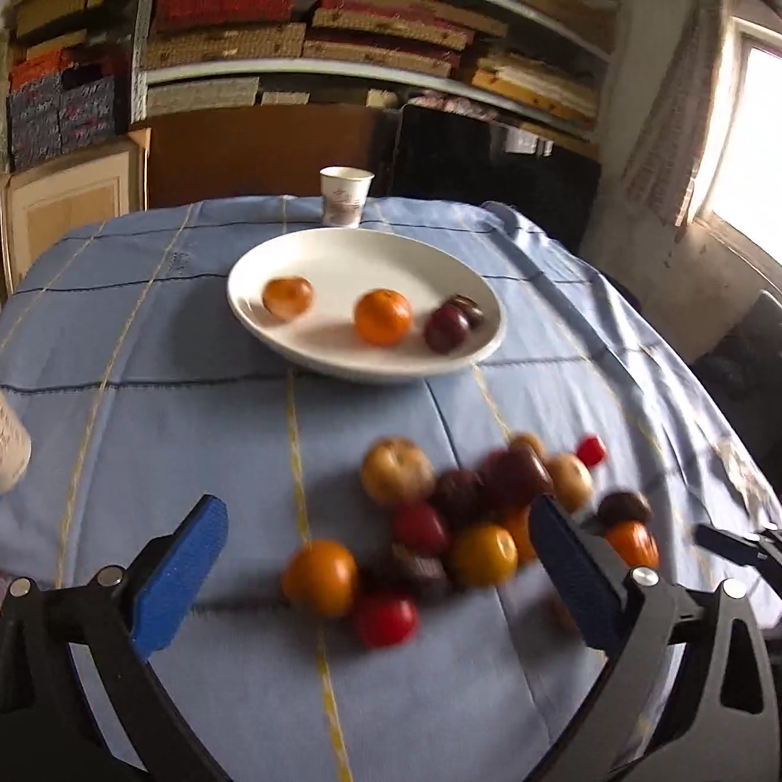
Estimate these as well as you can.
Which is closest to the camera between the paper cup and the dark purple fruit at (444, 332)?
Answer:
dark purple fruit
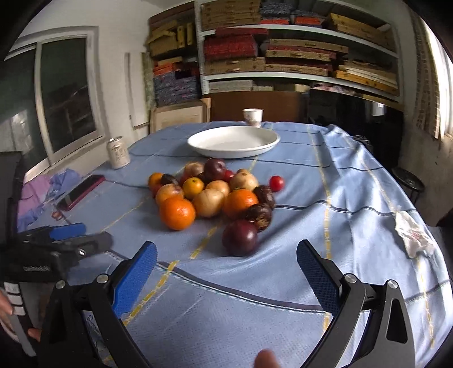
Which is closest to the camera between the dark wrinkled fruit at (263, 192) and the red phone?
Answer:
dark wrinkled fruit
